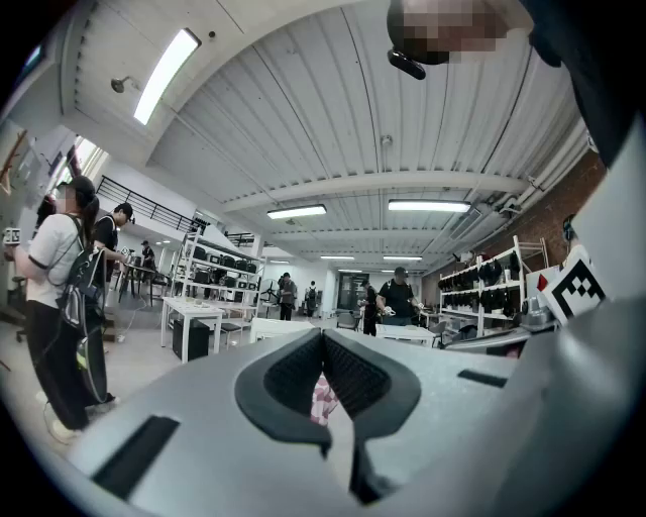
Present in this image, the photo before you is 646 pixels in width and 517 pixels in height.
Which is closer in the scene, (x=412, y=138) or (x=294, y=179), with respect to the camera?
(x=412, y=138)

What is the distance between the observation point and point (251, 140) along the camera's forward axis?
5.122 ft

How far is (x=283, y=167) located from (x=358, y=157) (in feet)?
3.595

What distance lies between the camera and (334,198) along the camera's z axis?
270.7 cm

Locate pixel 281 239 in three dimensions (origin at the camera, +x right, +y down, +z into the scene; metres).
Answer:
(-1.295, -0.516, 4.807)

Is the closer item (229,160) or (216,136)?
(216,136)

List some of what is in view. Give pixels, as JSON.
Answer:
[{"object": "checked cloth", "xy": [321, 397]}]

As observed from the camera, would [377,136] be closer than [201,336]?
Yes

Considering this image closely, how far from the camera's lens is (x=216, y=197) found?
2868mm

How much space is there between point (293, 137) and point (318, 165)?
0.530 meters

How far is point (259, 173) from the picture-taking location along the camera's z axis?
2165 millimetres

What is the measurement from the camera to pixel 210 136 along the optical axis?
140.4cm

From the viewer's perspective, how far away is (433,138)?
3.997ft

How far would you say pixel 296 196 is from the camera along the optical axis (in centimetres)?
243.5

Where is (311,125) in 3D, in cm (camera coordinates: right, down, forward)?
(-10.6, -143.5, 136.7)

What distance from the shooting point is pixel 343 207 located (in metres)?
2.968

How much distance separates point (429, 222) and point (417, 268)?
101.27 inches

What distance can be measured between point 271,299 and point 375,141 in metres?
4.684
